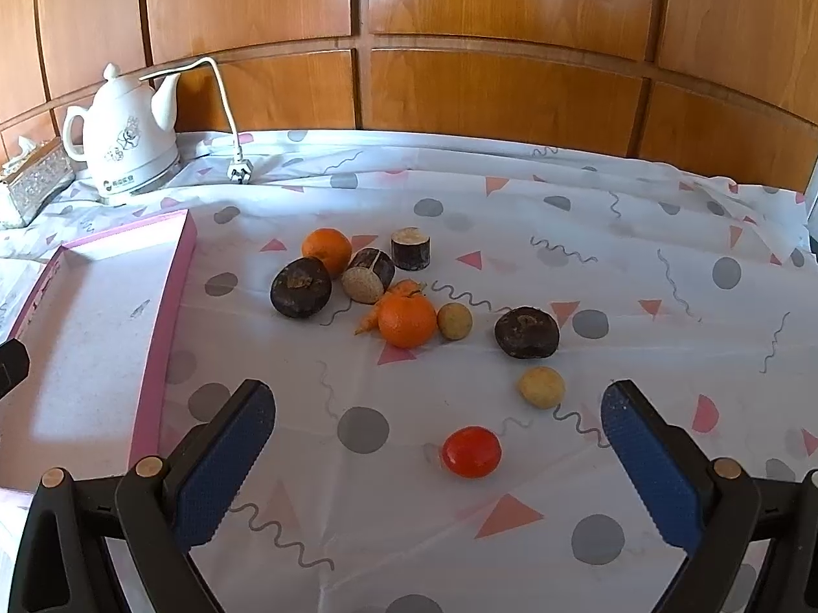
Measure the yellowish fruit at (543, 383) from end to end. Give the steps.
Actual size ≈ 2.6 cm
Edges: (532, 406), (551, 368)
Size in the image = √((551 − 532)² + (406 − 368)²) = 42 px
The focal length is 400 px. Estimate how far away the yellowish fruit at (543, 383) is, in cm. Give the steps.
Distance = focal length × actual size ÷ size in the image = 400 × 2.6 ÷ 42 = 24.8 cm
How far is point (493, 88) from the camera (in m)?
0.478
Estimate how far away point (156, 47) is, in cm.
45.6
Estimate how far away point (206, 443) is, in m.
0.073
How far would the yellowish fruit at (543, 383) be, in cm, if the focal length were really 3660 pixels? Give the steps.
Distance = focal length × actual size ÷ size in the image = 3660 × 2.6 ÷ 42 = 226.6 cm
